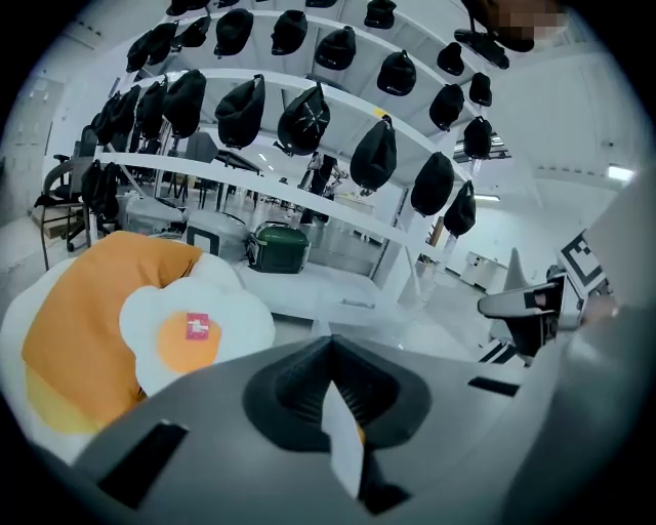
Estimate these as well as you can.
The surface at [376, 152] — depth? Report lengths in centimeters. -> 39.1
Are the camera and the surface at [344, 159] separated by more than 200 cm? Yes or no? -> no
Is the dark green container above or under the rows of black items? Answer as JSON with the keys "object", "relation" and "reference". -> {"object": "dark green container", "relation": "under", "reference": "rows of black items"}
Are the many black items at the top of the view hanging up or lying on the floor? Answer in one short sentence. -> They are hanging up.
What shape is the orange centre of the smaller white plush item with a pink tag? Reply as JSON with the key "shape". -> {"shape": "round"}
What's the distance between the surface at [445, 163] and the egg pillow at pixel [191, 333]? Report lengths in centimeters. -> 84.4
